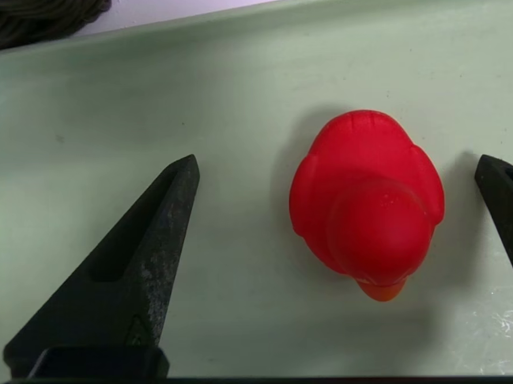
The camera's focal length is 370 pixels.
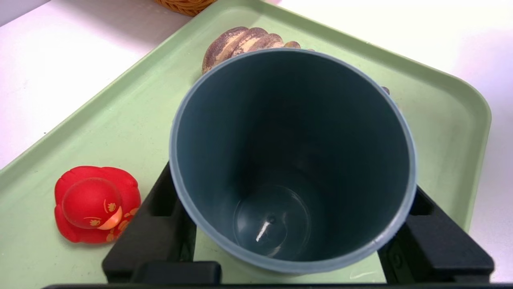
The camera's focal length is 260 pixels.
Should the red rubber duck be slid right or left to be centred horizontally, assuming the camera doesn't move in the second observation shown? right
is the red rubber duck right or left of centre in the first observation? right
